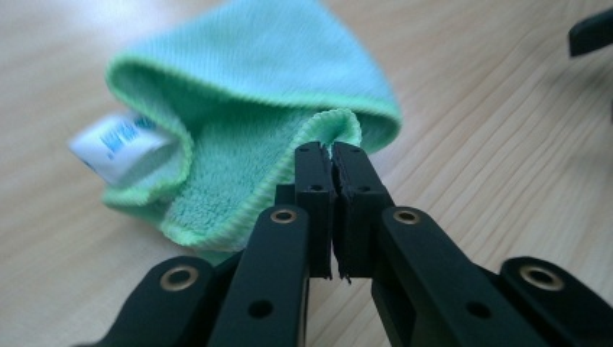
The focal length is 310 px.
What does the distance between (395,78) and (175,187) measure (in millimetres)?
164

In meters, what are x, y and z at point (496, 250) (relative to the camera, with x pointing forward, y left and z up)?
(0.165, -0.101, -0.041)

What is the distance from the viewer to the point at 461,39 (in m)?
0.247

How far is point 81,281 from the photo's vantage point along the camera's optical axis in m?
0.139

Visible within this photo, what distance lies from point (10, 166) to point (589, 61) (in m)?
0.399

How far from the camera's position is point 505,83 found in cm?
22.8

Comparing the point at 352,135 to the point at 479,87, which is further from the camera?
the point at 479,87

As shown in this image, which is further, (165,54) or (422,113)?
(422,113)

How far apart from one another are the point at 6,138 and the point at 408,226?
212mm

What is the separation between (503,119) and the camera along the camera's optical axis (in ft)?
0.690

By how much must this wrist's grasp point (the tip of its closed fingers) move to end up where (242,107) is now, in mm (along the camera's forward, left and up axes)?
(32, 33, 25)

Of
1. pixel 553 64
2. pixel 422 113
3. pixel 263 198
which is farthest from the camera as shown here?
pixel 553 64

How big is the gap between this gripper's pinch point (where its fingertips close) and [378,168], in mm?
83

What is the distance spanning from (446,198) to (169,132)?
14.7cm

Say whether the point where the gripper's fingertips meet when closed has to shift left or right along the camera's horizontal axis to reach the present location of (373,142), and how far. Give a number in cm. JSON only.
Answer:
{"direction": "right", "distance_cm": 2.9}

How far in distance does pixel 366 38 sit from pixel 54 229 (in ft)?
0.745

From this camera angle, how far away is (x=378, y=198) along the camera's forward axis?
7.4 cm

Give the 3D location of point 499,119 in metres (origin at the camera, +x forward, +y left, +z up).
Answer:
(0.210, -0.130, 0.037)

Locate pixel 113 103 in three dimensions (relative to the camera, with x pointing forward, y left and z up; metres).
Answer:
(0.186, 0.115, 0.042)

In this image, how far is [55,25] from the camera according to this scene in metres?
0.211

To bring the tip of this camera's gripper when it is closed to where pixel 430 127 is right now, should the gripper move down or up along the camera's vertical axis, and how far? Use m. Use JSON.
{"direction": "up", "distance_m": 0.025}

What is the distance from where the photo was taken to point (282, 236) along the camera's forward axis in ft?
0.209

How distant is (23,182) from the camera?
15.8cm

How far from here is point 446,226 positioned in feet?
0.555

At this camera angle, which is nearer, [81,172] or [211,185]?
[211,185]

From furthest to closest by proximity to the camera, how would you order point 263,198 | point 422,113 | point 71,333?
point 422,113, point 71,333, point 263,198

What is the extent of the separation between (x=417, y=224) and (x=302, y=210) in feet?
0.082
